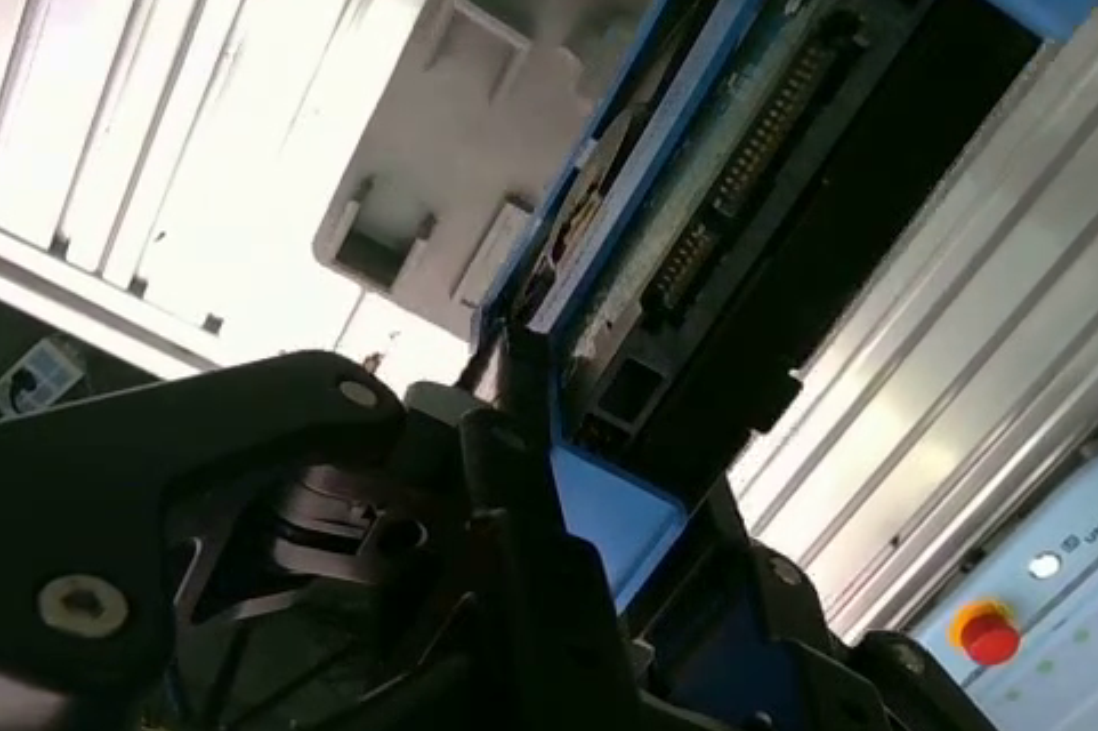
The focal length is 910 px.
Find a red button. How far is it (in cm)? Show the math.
Location: (989, 633)
Edge pixels: (965, 654), (1007, 612)
Apparent size = sqrt((1007 - 965)^2 + (654 - 612)^2) = 59 px
Physical size: about 3.4 cm
Distance from the camera = focal length * physical size / apparent size = 910 * 3.4 / 59 = 52.4 cm
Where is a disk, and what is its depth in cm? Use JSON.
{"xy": [724, 186], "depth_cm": 12.0}
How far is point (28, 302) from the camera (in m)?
0.454
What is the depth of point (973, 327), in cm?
47.6
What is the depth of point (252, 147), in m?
0.423
